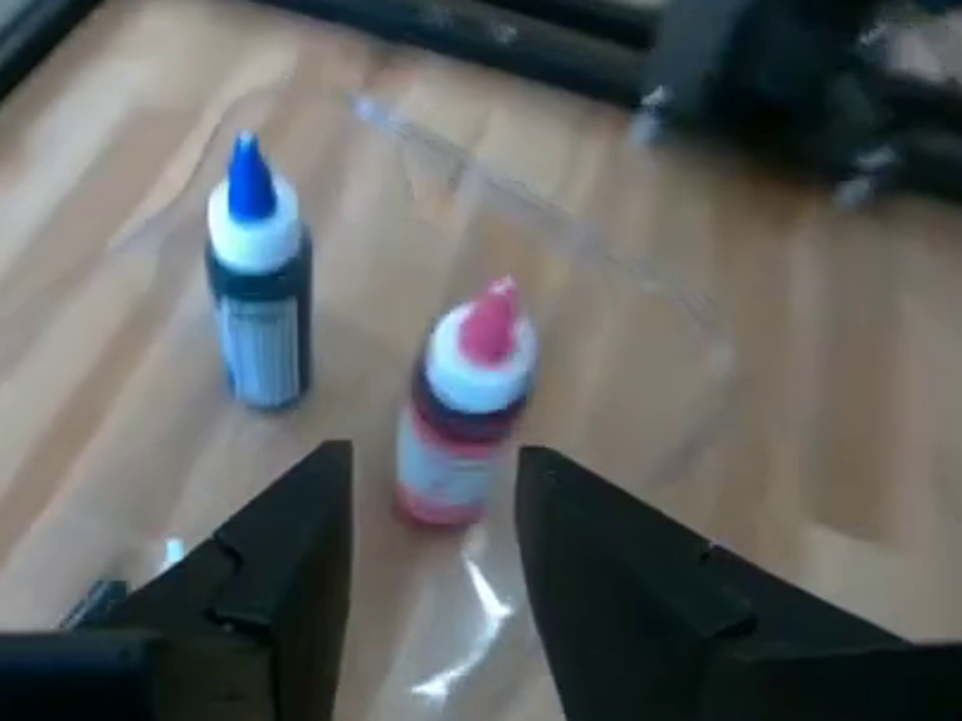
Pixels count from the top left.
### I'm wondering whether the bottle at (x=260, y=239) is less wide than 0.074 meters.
yep

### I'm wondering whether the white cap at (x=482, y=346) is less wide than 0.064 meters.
yep

